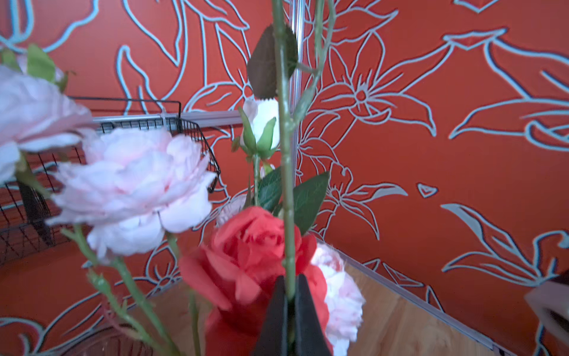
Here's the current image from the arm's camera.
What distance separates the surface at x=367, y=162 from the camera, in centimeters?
58.3
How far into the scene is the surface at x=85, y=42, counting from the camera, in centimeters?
32.1
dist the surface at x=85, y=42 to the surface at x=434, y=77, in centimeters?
65.8
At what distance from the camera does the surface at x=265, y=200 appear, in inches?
7.9
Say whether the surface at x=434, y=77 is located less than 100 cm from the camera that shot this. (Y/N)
Y
